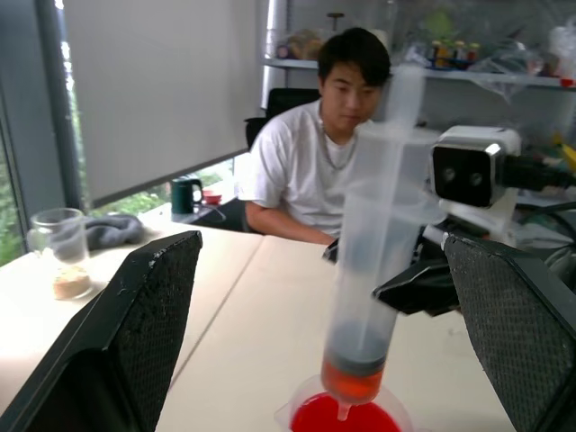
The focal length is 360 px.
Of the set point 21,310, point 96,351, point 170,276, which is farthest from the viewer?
point 21,310

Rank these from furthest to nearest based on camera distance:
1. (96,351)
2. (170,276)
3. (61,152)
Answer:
(61,152) > (170,276) > (96,351)

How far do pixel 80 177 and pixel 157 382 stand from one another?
1.049m

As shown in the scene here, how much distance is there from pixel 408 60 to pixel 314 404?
1.536 meters

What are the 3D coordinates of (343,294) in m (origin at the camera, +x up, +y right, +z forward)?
(-0.039, 0.028, 0.181)

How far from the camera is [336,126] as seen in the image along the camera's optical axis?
36.43 inches

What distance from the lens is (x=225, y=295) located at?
55.5cm

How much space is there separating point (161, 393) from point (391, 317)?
0.452 feet

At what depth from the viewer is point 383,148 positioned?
0.155 meters

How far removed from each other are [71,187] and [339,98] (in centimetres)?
75.3

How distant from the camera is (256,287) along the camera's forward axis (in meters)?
0.586

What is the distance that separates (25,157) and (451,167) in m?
1.092

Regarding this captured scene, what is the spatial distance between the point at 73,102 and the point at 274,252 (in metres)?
0.675

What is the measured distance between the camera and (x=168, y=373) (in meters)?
0.077

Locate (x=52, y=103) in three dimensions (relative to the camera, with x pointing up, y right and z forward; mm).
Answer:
(295, -602, 897)

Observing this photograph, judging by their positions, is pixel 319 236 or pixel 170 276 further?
pixel 319 236

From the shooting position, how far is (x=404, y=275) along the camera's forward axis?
0.555 ft

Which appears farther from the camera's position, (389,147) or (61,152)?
(61,152)

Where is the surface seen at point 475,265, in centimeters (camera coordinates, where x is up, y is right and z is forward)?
(-1.1, 4.5, 8.5)

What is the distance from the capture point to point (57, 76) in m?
0.872

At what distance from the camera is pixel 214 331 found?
1.557 feet

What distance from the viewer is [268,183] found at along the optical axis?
0.971 meters
